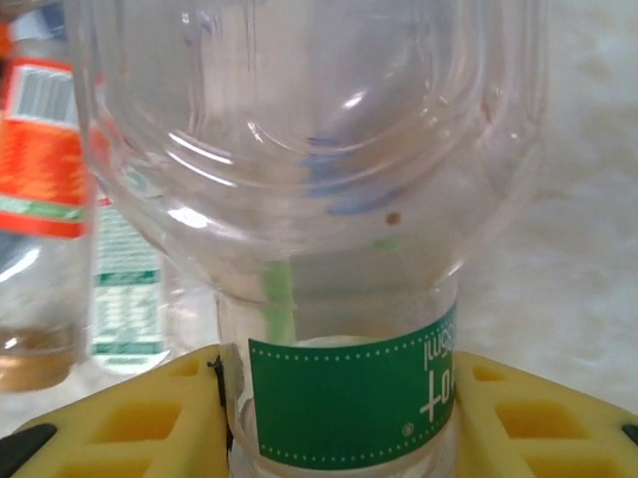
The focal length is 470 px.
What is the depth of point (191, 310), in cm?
17.1
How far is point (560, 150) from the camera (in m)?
0.204
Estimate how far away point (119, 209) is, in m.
0.180
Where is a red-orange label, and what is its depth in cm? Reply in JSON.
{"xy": [34, 194], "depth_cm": 19.6}
